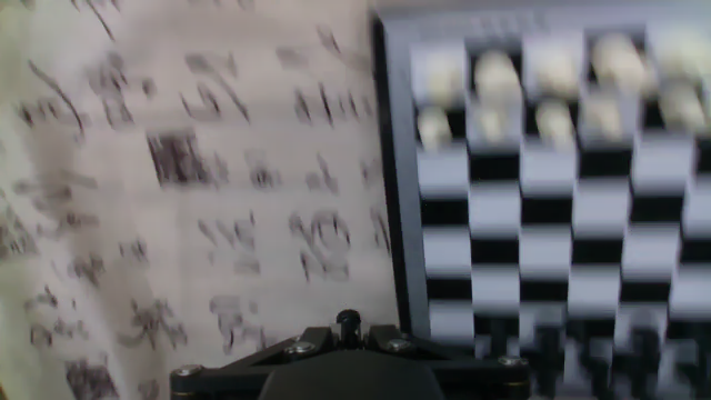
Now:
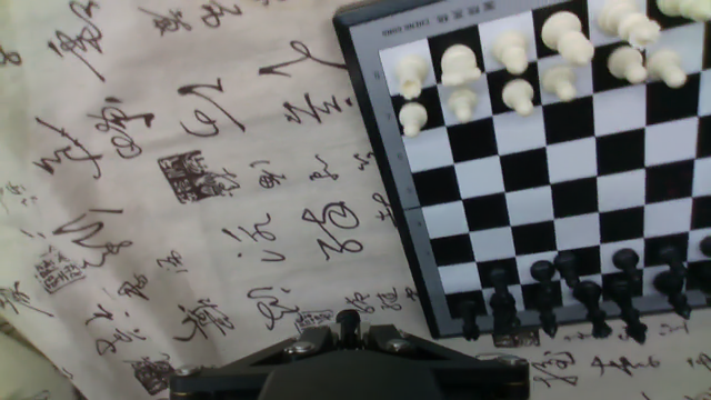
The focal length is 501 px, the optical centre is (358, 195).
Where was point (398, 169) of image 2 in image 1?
[405, 184]
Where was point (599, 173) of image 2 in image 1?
[628, 226]
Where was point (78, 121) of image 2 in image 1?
[72, 74]
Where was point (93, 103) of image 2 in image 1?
[94, 58]
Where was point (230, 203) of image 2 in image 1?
[213, 194]
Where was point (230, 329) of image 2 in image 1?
[182, 342]
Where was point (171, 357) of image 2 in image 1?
[110, 363]
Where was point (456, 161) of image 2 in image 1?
[471, 185]
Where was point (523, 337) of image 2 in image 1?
out of view
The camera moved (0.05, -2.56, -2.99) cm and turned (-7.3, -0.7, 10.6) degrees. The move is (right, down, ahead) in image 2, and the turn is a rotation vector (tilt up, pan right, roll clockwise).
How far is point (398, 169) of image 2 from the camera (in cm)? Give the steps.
Match in image 1: (405, 184)
Lens distortion: small
With the camera's turn undone = (405, 184) rotated by (7.3, 0.7, -10.6) degrees = (403, 111)
Disparity in y = 111 − 169 = -58 px
Pixels from centre = 111 − 195 = -84 px
Depth = (focal length × move down − pixels from centre × move ahead) ÷ disparity = (501 × (-2.56) − (-84) × (-2.99)) ÷ (-58) = (-1282.56 − 251.16) ÷ (-58) = -1533.72 ÷ (-58) = 26.4 cm
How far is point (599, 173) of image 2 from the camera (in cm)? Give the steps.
Match in image 1: (628, 226)
Lens distortion: small
With the camera's turn undone = (628, 226) rotated by (7.3, 0.7, -10.6) degrees = (633, 111)
Disparity in y = 111 − 173 = -62 px
Pixels from centre = 111 − 195 = -84 px
Depth = (focal length × move down − pixels from centre × move ahead) ÷ disparity = (501 × (-2.56) − (-84) × (-2.99)) ÷ (-62) = (-1282.56 − 251.16) ÷ (-62) = -1533.72 ÷ (-62) = 24.7 cm
